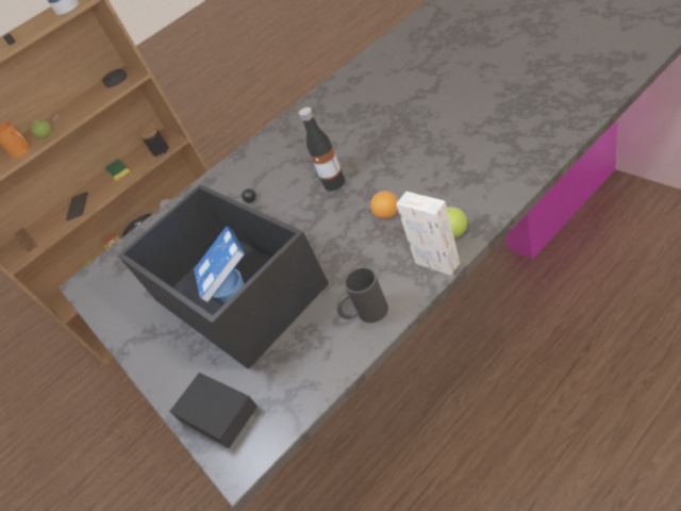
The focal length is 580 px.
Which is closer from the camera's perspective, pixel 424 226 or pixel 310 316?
pixel 424 226

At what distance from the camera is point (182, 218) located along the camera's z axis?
141.6 cm

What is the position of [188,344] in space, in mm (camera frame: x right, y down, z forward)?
(-343, 201, 1317)

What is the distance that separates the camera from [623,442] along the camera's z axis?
176.0cm

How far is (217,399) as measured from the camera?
1.135m

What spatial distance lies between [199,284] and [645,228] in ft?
5.866

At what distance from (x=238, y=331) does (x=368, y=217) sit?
44.8cm

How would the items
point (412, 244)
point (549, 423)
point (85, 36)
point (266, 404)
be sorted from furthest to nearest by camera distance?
point (85, 36) > point (549, 423) > point (412, 244) > point (266, 404)

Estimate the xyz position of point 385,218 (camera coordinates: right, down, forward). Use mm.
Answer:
(107, -87, 1382)

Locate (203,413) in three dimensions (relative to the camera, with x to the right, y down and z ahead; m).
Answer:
(-0.263, 0.304, 1.123)

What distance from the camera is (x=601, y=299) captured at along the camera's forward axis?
2107mm

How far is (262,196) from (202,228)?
0.216 meters

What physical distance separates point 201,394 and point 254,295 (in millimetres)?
223

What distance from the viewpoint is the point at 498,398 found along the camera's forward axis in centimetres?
197.3

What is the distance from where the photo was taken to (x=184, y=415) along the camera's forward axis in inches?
44.61

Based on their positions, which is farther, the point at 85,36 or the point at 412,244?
the point at 85,36

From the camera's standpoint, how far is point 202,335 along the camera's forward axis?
132.2cm

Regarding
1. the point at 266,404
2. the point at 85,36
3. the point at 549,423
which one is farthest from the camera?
the point at 85,36

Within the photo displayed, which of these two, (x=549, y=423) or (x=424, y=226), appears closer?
(x=424, y=226)

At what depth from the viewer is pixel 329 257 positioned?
1369 millimetres

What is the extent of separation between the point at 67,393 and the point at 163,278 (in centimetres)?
151.6

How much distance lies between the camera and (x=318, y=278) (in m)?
1.280

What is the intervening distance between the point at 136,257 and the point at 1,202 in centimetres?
128.4
